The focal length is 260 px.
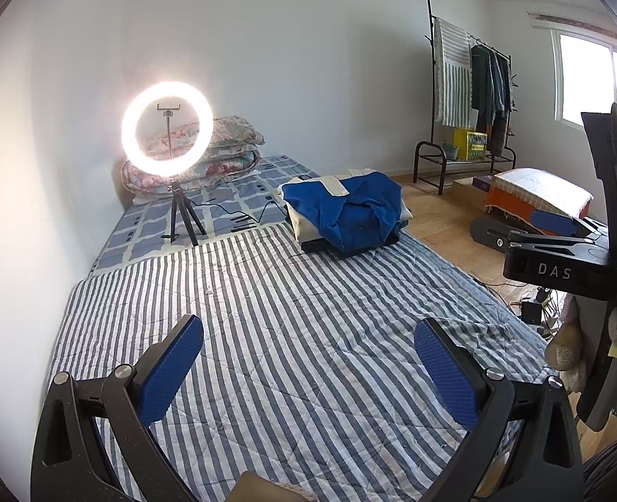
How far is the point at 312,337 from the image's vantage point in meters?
0.44

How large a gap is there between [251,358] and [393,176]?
219.0cm

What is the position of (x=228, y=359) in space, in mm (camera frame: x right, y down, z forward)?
(-133, 183, 388)

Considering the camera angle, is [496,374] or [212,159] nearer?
[496,374]

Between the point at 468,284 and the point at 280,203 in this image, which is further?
the point at 280,203

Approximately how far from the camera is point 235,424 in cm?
28.9

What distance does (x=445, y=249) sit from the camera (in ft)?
3.82

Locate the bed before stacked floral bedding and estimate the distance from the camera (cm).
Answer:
(251, 189), 112.9 cm

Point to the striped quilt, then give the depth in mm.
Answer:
(289,315), 483 mm

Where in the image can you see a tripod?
(168, 129)

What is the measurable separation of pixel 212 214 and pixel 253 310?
22.15 inches

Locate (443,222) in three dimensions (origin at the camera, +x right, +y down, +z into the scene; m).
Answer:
(0.828, -0.168, 1.405)

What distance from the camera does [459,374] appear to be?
0.07 m

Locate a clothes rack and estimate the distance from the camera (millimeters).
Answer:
(471, 91), 1649 millimeters

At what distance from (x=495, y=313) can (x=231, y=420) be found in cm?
52.1

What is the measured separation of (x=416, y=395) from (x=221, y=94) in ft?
5.88

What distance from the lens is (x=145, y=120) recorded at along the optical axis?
122.2 centimetres

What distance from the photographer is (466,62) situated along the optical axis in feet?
4.87

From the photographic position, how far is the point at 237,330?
0.45 m

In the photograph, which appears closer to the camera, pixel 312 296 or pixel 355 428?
pixel 355 428

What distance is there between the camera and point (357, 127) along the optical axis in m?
1.87
